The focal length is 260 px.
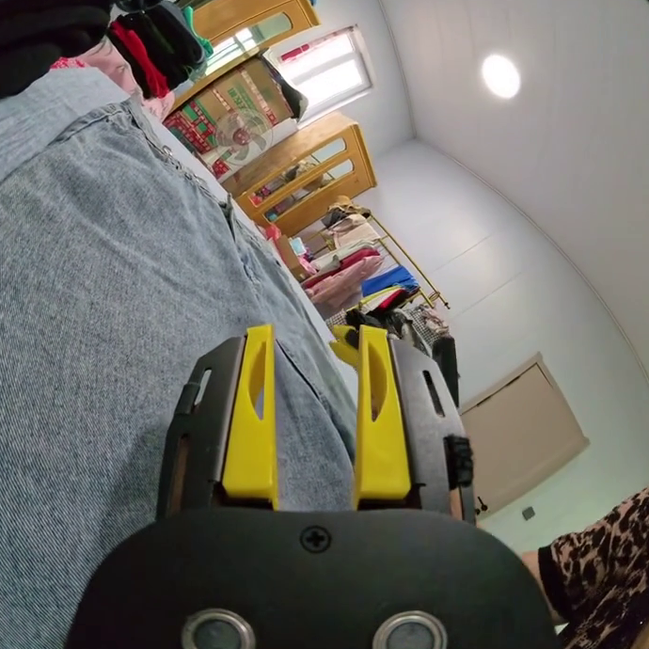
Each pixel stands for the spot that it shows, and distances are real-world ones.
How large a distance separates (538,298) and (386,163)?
9.073ft

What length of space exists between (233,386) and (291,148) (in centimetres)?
343.3

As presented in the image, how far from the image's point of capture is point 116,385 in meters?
0.145

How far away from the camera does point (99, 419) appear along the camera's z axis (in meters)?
0.119

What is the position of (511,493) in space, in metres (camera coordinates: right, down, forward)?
(1.683, 1.479, 1.729)

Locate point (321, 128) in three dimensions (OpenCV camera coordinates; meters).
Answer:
(-0.022, -2.335, 2.684)

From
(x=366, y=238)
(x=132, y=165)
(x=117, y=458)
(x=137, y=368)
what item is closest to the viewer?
(x=117, y=458)

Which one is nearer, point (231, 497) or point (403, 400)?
point (231, 497)

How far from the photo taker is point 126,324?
0.178 m

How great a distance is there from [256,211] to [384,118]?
230.8 cm

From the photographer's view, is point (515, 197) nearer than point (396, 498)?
No

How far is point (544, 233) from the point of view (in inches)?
94.35

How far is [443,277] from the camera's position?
2.618m

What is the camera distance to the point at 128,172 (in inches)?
8.89

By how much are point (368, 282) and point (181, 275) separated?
2181mm

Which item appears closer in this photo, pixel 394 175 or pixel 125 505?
pixel 125 505

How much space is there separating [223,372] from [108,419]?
0.367ft

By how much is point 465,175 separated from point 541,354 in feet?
8.137

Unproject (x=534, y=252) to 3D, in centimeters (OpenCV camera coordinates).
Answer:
(233.6, -81.2, 236.3)

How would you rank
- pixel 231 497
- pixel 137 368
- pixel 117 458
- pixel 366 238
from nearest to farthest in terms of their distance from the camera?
pixel 231 497
pixel 117 458
pixel 137 368
pixel 366 238

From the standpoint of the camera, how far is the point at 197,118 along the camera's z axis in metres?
1.740

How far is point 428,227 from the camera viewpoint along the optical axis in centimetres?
288.5

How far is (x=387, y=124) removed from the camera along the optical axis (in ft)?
10.484
